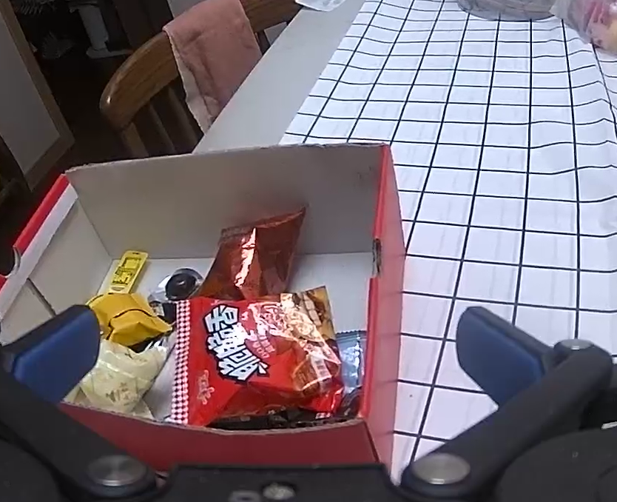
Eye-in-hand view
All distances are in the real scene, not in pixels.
- range point (x=415, y=129) to point (x=570, y=324): 28.3 centimetres
- distance camera to point (x=319, y=162): 39.9 centimetres
- farther of point (x=415, y=129) and point (x=277, y=206): Point (x=415, y=129)
- camera-to-point (x=67, y=289) distance: 44.4 centimetres
